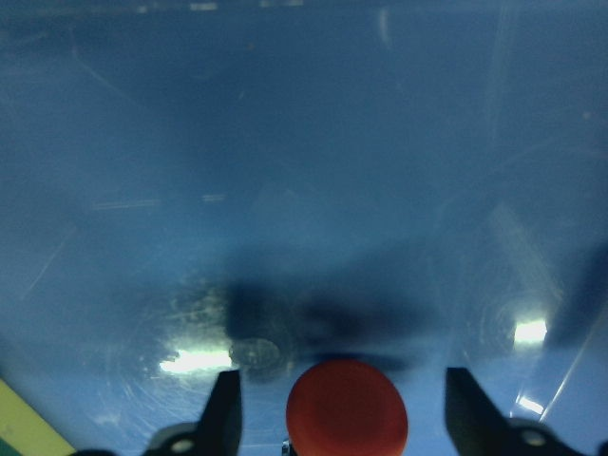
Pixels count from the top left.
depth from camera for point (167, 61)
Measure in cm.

About 9 centimetres

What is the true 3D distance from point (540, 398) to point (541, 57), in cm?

About 14 centimetres

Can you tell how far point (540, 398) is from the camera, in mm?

About 172 millimetres

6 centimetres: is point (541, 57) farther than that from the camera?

Yes

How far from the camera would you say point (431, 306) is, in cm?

About 14 centimetres

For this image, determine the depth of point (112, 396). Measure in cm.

About 16 centimetres

